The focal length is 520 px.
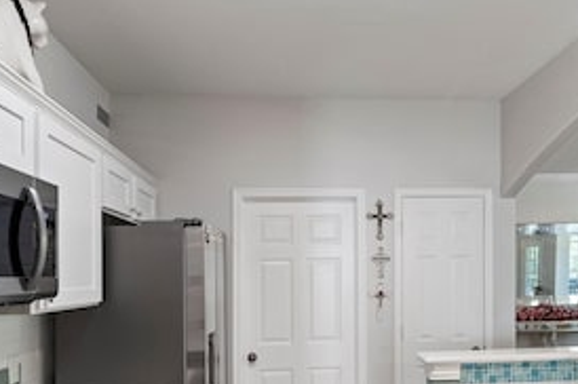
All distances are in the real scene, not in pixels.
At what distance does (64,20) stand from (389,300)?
2.60 m

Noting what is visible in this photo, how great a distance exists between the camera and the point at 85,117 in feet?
11.1

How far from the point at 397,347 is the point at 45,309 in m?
2.48

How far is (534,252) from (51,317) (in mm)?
5107

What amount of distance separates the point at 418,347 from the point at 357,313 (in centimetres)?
52

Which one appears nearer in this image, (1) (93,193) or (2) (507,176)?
(1) (93,193)

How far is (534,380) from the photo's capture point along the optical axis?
2.44 meters

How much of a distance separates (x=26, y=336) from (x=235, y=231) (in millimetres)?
1583

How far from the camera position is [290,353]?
3650 mm

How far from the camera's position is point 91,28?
9.57ft

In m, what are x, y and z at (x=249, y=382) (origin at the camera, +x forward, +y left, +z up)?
(3.60, 0.27, -1.39)

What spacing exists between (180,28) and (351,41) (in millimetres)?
892

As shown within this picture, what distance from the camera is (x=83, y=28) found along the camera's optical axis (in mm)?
2921

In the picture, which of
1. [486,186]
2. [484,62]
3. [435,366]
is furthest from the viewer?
[486,186]

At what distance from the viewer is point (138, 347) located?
8.32ft

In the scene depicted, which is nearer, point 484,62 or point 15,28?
point 15,28

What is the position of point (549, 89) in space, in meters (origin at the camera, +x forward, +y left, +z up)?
(3.21, -1.60, 0.59)

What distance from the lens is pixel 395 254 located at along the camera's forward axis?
374 cm

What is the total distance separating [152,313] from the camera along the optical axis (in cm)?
256

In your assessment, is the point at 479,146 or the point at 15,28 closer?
the point at 15,28

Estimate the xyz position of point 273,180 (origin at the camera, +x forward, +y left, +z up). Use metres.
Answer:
(3.79, 0.10, 0.05)

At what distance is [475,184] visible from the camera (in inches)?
151

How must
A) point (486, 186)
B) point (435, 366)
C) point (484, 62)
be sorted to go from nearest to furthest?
point (435, 366), point (484, 62), point (486, 186)
